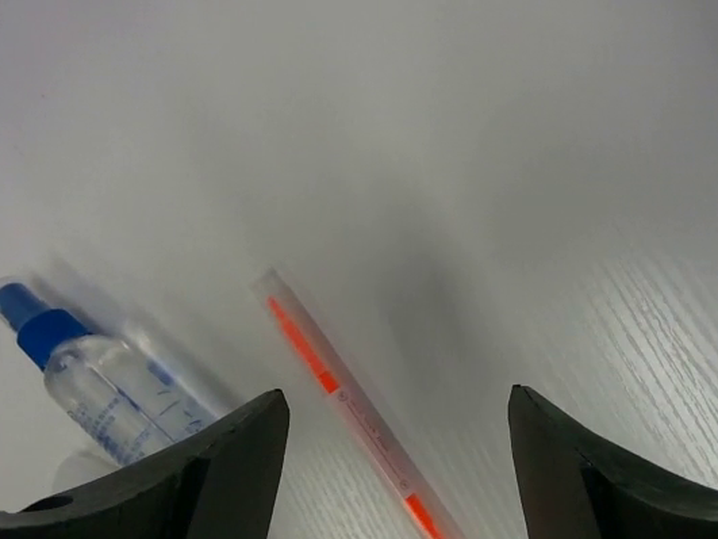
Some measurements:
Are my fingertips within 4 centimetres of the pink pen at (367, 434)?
No.

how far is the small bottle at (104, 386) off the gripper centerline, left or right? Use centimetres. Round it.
Left 12 centimetres.

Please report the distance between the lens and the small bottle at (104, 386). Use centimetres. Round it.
21 centimetres.

